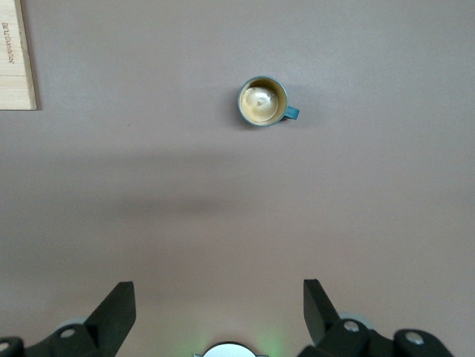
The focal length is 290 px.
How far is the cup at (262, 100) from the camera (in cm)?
53.3
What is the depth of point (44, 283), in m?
0.67
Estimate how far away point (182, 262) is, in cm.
64.5
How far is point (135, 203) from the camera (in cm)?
61.7
